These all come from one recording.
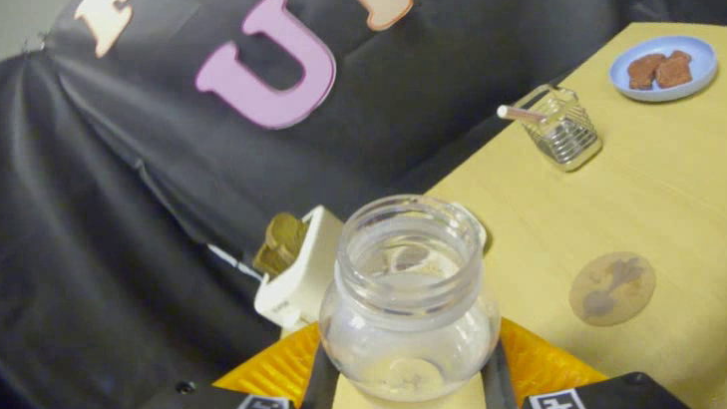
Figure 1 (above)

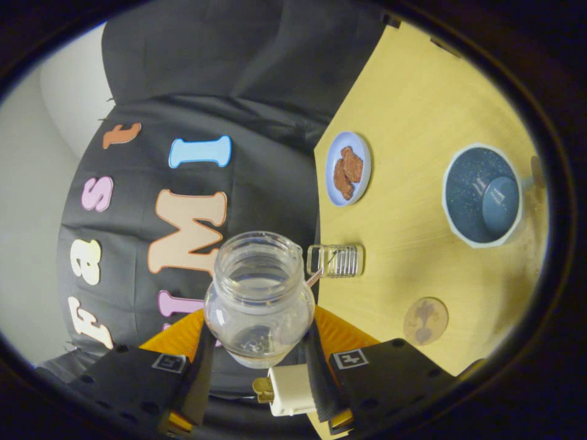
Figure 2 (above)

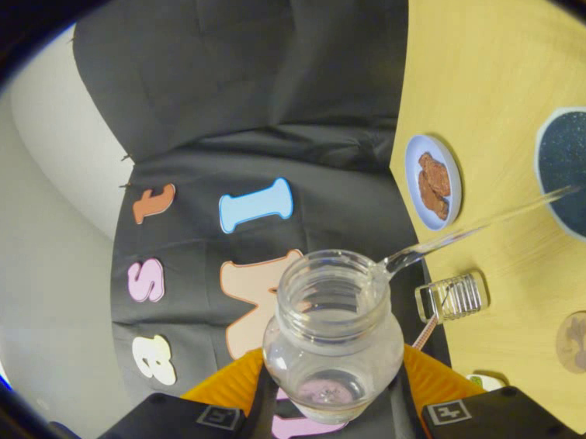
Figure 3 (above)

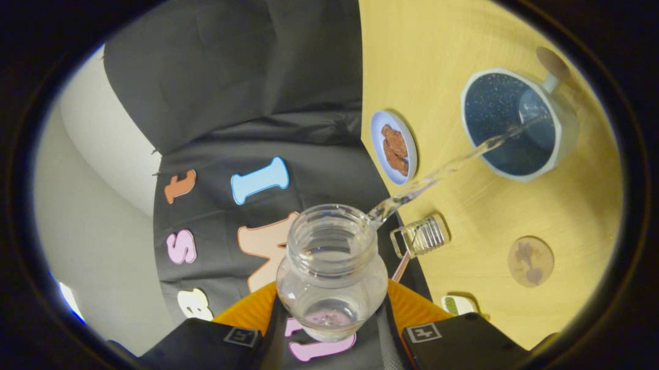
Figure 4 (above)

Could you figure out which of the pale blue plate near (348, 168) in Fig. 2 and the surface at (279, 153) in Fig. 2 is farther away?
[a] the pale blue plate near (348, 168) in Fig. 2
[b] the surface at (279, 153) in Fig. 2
[b] the surface at (279, 153) in Fig. 2
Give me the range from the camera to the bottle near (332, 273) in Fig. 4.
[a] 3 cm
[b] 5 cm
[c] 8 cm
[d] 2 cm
[c] 8 cm
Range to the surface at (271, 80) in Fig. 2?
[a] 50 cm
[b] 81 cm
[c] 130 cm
[b] 81 cm
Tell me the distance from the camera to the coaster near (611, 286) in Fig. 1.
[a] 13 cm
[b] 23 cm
[b] 23 cm
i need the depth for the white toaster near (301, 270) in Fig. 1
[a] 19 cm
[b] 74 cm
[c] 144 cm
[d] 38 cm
[d] 38 cm
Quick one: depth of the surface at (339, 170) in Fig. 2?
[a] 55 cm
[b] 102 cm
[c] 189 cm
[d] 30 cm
[a] 55 cm
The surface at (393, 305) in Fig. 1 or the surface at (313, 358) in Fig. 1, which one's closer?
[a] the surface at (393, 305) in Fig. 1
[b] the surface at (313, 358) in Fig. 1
[a] the surface at (393, 305) in Fig. 1
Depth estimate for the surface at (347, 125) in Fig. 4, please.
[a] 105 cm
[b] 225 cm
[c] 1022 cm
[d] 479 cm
[a] 105 cm
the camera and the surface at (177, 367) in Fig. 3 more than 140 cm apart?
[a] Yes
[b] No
[b] No
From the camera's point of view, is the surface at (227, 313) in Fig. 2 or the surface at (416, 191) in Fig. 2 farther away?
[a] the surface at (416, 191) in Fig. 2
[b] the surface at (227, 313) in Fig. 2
[a] the surface at (416, 191) in Fig. 2
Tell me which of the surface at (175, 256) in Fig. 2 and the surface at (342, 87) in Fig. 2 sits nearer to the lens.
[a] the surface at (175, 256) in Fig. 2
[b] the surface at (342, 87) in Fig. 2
[a] the surface at (175, 256) in Fig. 2
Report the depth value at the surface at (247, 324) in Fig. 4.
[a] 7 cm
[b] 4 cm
[a] 7 cm
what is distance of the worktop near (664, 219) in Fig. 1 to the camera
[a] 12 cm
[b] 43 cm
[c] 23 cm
[c] 23 cm
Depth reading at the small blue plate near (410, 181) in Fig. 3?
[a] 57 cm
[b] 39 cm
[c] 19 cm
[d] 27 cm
[a] 57 cm
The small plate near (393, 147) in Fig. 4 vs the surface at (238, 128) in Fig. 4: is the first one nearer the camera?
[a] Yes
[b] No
[a] Yes
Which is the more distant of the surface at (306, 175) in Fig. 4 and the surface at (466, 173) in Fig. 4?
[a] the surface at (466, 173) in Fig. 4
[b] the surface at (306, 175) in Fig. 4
[b] the surface at (306, 175) in Fig. 4
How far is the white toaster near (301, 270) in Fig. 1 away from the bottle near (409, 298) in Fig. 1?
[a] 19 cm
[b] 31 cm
[b] 31 cm
